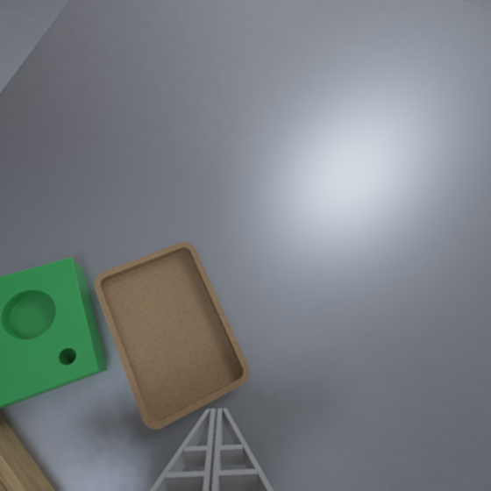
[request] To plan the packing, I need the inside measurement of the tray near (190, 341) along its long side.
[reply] ~8cm
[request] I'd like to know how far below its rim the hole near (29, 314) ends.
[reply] ~1cm
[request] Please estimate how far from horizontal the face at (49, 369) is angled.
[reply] ~0 degrees
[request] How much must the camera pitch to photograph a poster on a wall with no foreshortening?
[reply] ~69 degrees
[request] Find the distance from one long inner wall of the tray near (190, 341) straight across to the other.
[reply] ~6cm
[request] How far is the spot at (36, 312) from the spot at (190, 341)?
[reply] ~8cm
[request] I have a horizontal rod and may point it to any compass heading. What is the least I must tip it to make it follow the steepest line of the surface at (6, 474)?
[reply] ~1 degree
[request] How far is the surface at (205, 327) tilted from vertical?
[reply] ~90 degrees
